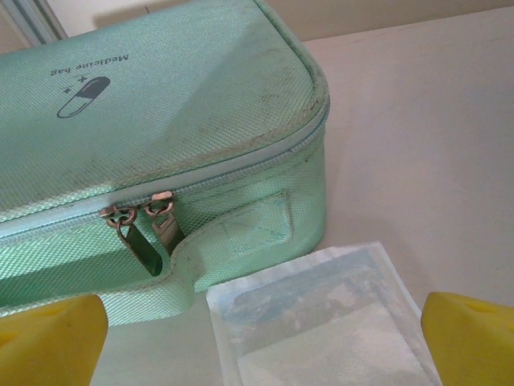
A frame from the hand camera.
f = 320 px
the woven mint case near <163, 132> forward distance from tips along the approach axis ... 61mm
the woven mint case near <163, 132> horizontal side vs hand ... Left
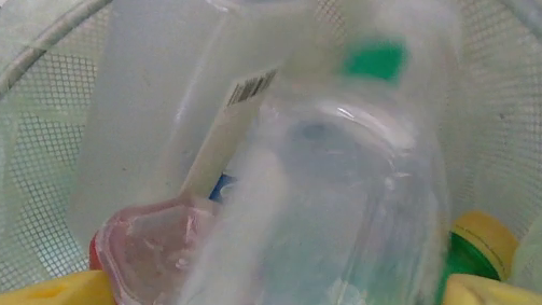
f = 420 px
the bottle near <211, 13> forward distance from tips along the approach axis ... 62mm
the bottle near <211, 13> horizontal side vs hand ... Left
